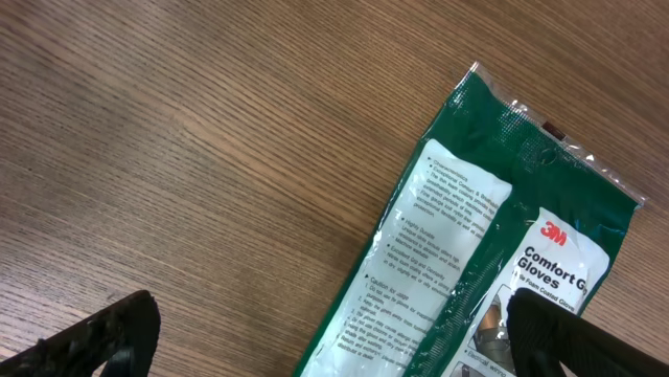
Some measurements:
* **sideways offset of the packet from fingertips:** 9.1 centimeters to the right
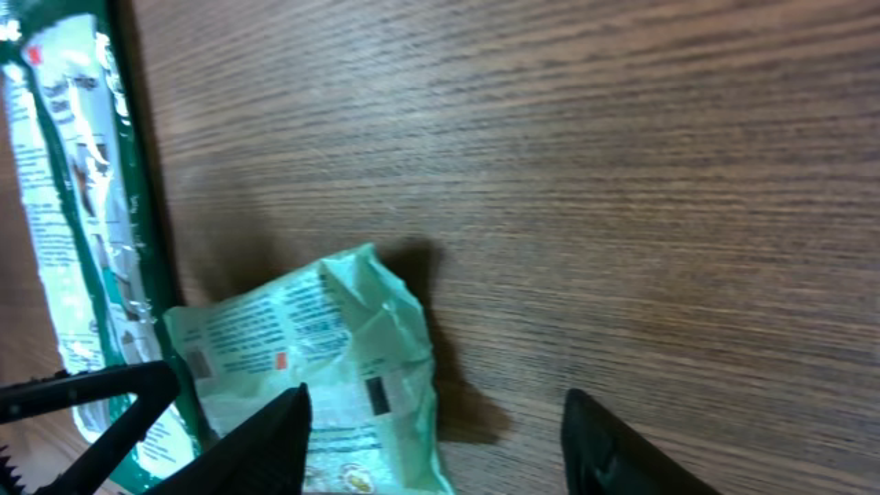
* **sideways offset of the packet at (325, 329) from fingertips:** 3.3 centimeters to the left
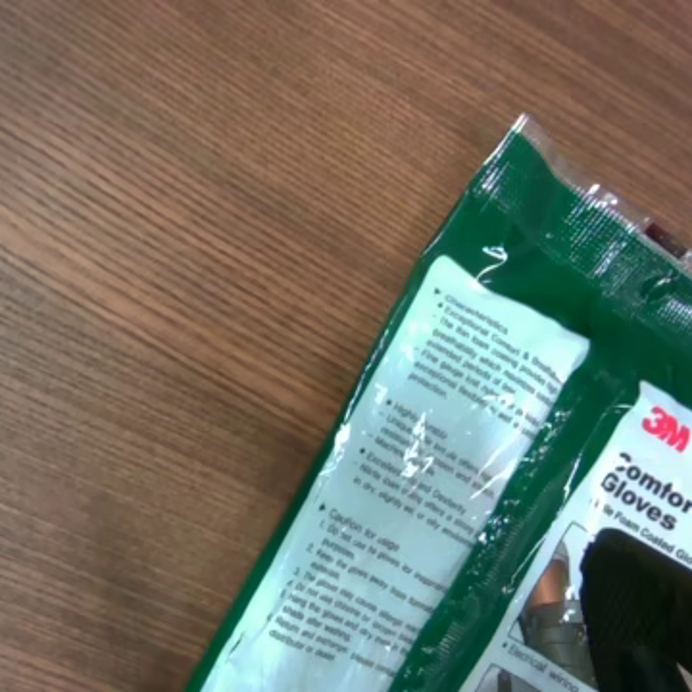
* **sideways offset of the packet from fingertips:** 9.4 centimeters to the right
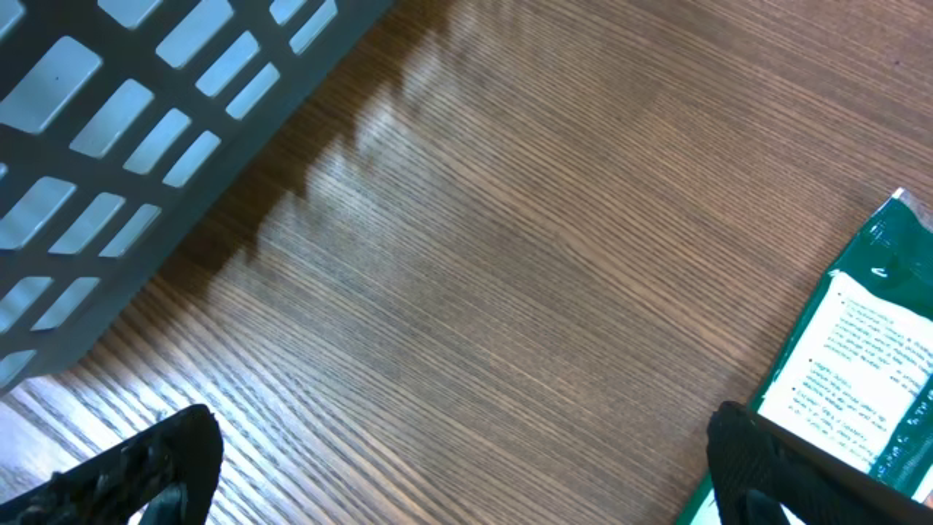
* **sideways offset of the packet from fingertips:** 16.5 centimeters to the right
